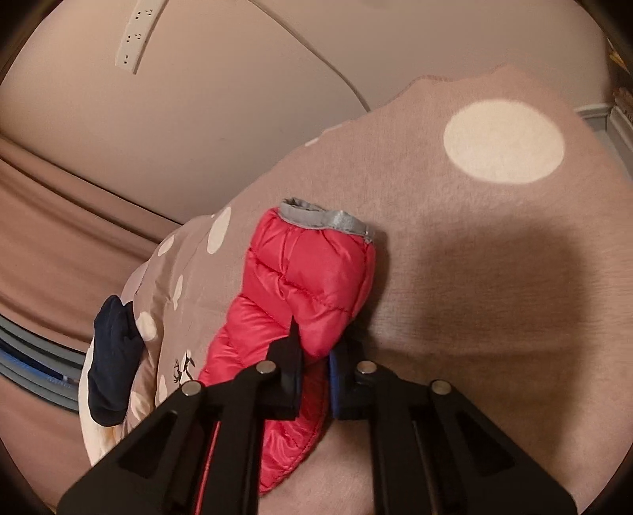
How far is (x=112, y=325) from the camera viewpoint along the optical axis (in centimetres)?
42.0

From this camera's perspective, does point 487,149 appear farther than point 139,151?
No

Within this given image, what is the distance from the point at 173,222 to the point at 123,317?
3.157 feet

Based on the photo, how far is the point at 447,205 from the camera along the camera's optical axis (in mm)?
102

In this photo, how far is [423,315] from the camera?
0.095 meters

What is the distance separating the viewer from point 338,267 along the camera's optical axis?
9.4cm

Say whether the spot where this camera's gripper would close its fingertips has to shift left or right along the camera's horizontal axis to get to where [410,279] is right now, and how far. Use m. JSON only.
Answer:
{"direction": "right", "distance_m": 0.042}

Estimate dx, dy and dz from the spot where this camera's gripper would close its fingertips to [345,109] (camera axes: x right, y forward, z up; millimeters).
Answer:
(75, 415, 427)

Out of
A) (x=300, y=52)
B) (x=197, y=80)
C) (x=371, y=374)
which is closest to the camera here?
(x=371, y=374)

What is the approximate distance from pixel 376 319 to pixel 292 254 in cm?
5.0

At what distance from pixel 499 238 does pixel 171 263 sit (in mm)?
453

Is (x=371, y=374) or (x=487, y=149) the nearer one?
(x=371, y=374)

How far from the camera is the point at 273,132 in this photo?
2.106 feet

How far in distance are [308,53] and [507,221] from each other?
1.828 ft

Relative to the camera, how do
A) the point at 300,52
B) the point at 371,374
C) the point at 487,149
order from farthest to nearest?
the point at 300,52
the point at 487,149
the point at 371,374

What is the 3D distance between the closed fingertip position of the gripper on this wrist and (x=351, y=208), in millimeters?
73

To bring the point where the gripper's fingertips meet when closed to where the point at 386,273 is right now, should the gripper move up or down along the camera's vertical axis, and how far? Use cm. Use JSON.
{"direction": "up", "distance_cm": 3.0}

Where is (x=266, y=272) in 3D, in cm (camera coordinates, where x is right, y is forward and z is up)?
(-2.5, 12.1, -0.7)

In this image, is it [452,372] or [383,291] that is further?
[383,291]

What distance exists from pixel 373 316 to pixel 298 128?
0.656 metres

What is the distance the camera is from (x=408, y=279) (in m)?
0.106

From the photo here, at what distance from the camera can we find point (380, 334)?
107 mm

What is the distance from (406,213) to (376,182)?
0.033 meters

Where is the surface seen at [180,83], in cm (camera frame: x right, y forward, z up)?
(-37.5, 45.9, 48.2)

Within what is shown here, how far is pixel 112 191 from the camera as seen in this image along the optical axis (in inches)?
37.61

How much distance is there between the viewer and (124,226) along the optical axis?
1012 mm

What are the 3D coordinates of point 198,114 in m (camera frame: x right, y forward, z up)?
(-0.354, 0.572, 0.432)
